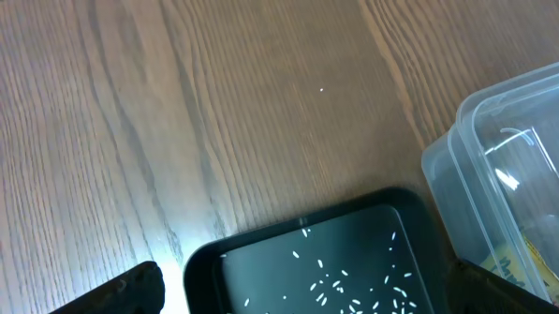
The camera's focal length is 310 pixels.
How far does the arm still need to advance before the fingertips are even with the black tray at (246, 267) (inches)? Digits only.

4.9

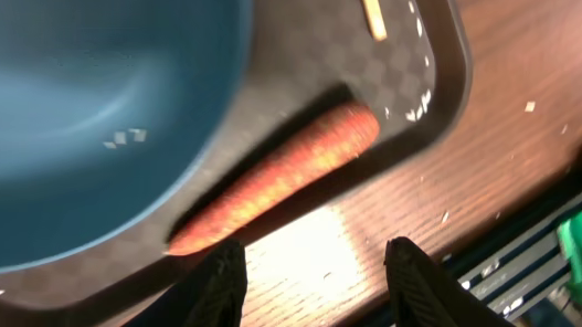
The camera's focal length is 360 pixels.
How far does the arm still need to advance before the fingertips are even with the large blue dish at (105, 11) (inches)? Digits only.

4.0

